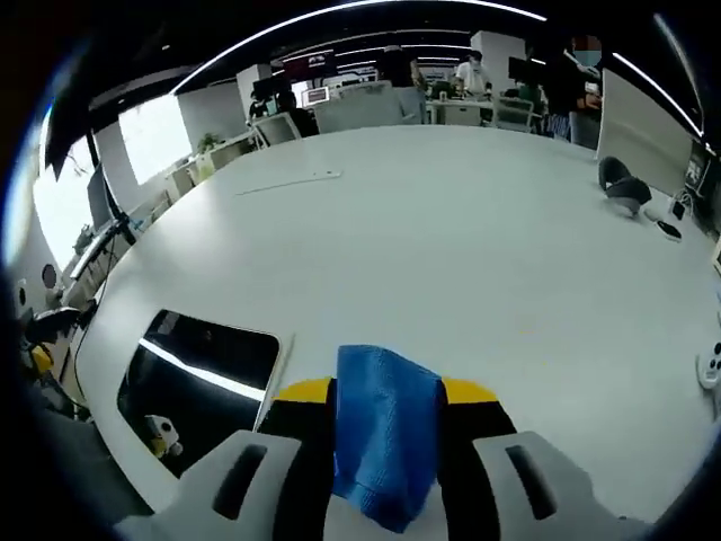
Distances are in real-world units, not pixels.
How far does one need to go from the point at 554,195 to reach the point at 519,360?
34.6cm

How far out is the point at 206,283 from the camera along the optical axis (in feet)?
0.822

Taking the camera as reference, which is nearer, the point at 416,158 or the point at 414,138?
the point at 416,158

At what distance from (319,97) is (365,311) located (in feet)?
10.513

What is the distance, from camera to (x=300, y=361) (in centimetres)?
16.3

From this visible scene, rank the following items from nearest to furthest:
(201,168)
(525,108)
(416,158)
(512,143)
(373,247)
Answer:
(373,247) < (416,158) < (512,143) < (525,108) < (201,168)

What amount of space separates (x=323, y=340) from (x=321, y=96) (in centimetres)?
322.0

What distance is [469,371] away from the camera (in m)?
0.142

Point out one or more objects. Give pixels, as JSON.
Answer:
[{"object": "cloth", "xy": [385, 445]}]

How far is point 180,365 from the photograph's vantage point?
0.513 feet

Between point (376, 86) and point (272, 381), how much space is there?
189.2cm

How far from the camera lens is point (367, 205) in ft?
1.073

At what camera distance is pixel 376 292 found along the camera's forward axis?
0.205 meters

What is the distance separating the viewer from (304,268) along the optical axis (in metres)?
0.242

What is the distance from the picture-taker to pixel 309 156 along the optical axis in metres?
0.618

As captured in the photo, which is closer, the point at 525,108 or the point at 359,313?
the point at 359,313

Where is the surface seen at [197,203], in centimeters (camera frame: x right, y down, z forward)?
(-51.2, -20.8, 53.4)

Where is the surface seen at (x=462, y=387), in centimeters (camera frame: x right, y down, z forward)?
(3.8, 4.8, 8.8)
